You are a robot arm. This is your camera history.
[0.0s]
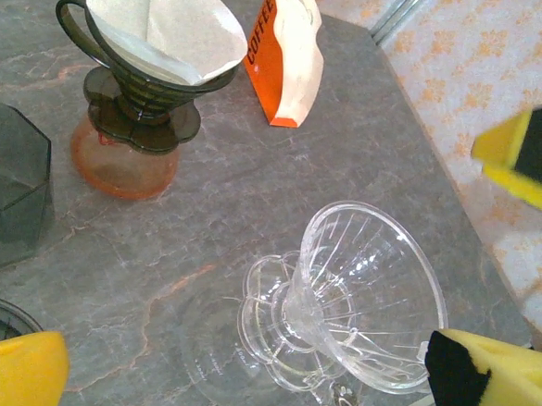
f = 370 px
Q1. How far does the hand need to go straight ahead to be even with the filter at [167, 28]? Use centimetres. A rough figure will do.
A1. About 23 cm along the axis.

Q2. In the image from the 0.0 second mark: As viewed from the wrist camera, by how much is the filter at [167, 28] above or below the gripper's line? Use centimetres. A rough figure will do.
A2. Just 8 cm up.

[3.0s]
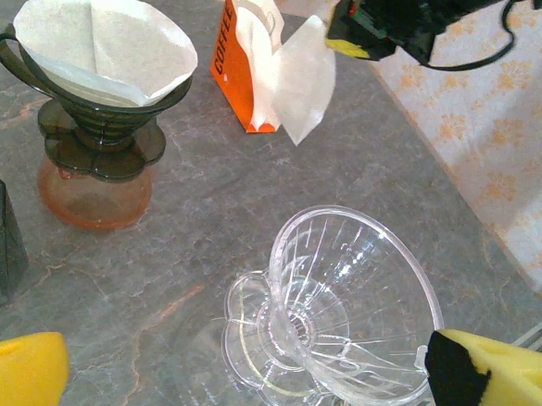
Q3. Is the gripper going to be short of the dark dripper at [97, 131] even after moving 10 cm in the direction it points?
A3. yes

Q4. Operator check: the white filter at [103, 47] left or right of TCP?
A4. It's left for the white filter at [103, 47].

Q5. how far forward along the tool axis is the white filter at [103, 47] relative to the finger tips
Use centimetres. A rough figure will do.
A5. 21 cm in the pointing direction.

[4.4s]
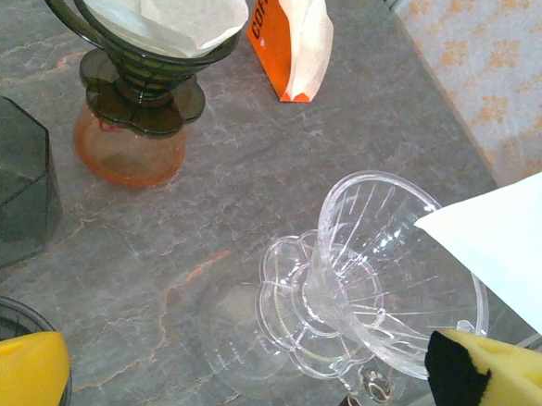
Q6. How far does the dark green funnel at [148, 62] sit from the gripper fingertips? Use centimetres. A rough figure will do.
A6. The gap is 18 cm.

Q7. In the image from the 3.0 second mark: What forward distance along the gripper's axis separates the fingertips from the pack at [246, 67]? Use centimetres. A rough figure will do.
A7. Around 42 cm forward.

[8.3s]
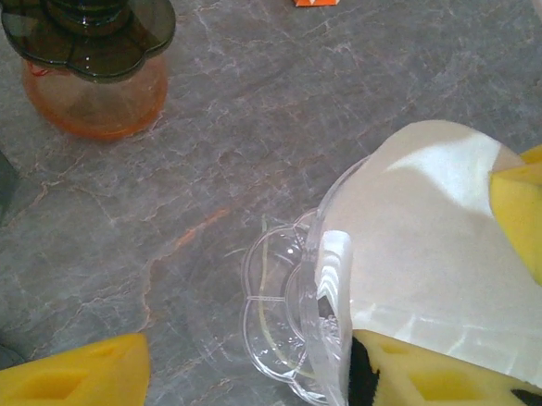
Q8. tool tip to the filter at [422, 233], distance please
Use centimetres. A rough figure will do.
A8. It's 9 cm.

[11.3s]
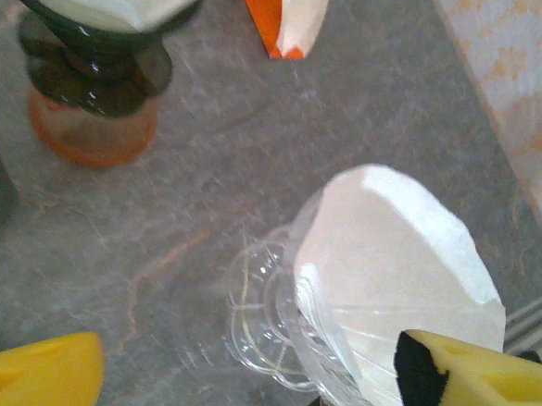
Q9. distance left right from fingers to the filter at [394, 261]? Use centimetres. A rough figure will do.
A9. It comes to 7 cm to the right.

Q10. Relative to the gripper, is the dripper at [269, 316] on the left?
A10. no

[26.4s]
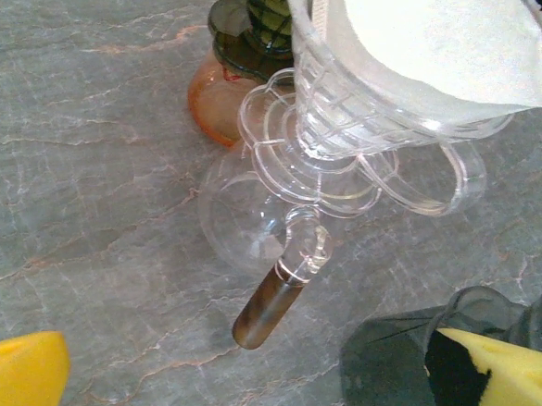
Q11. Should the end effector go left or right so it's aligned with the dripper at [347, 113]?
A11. From what I can see, right.

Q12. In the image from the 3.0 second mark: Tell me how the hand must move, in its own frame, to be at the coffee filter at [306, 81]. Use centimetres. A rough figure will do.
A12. About 7 cm to the right, 3 cm up and 38 cm forward.

